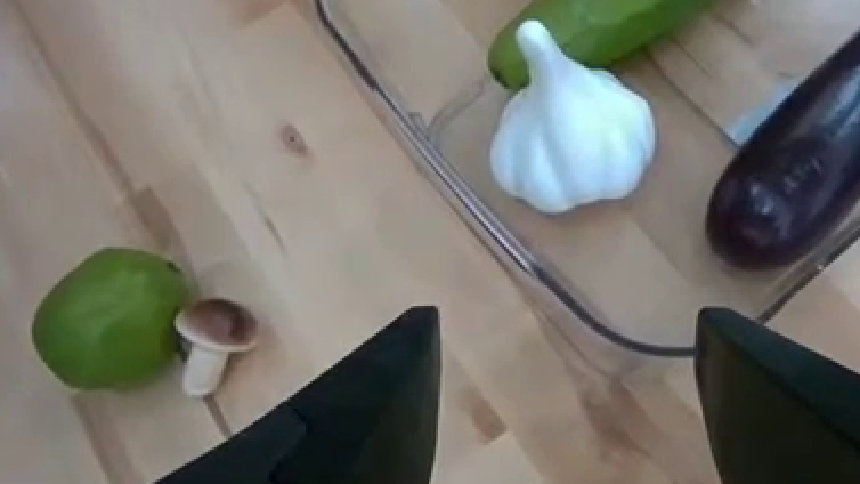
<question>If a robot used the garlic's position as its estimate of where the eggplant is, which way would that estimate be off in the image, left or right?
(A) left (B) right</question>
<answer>A</answer>
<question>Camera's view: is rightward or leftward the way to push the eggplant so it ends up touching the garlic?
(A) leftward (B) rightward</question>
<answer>A</answer>
